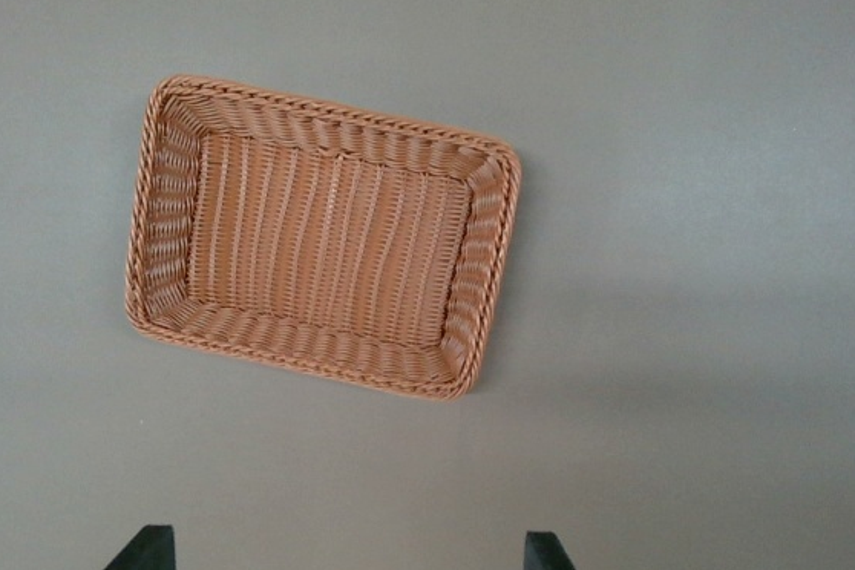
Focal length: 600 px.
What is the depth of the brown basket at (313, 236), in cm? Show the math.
Real size ≈ 34.1 cm
Edges: (136, 200), (501, 275)
Size in the image = √((501 − 136)² + (275 − 200)²) = 373 px
Distance = focal length × real size ÷ size in the image = 600 × 34.1 ÷ 373 = 54.9 cm
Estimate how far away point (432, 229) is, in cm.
59.3
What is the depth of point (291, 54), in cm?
57.4
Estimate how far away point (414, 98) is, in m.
0.575
